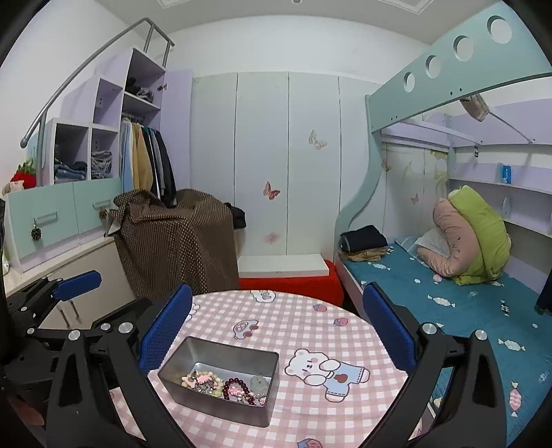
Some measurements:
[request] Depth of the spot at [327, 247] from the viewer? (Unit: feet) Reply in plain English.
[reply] It's roughly 5.4ft from the lens.
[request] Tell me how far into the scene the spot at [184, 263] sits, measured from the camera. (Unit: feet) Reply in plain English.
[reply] The depth is 2.7ft.
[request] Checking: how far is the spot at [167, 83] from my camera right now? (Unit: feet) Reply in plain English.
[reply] Somewhere near 4.2ft.
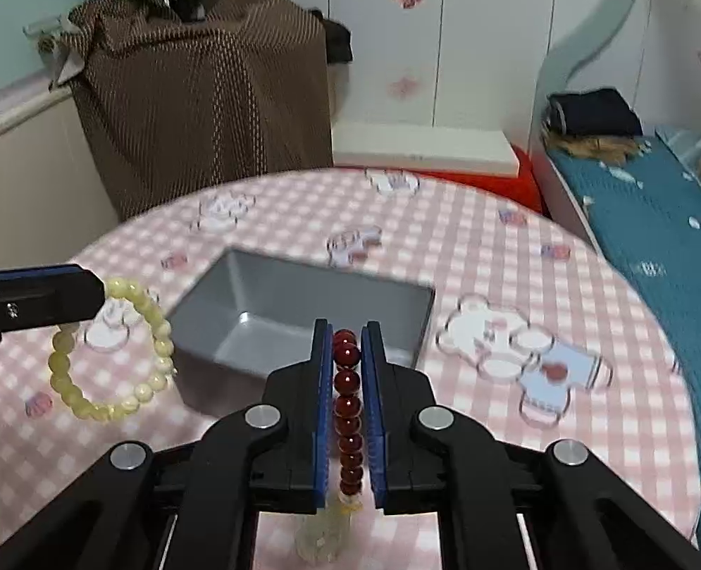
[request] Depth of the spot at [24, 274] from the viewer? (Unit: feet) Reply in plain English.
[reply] It's roughly 0.4ft from the lens.
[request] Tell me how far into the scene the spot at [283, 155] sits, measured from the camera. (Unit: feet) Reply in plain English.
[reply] The depth is 3.2ft.
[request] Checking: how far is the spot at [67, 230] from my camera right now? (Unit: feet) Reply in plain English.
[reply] Somewhere near 2.9ft.
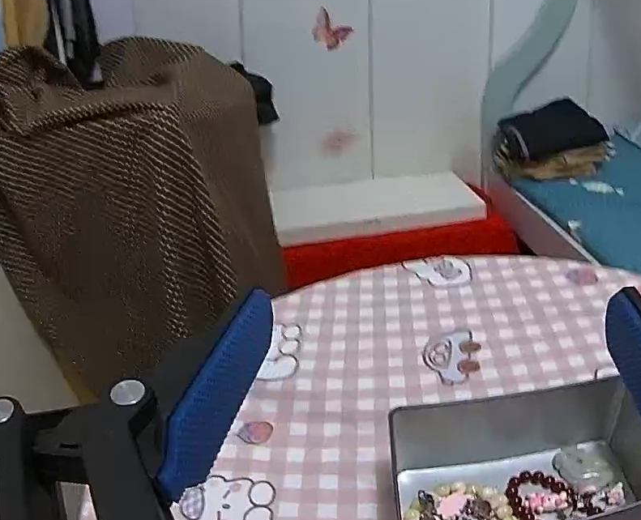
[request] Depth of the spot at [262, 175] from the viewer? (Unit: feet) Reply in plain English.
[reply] It's roughly 4.0ft from the lens.
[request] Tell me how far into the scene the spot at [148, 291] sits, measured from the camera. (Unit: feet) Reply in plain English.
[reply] The depth is 2.8ft.
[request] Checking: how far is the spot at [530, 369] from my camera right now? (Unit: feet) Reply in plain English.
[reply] Somewhere near 1.2ft.
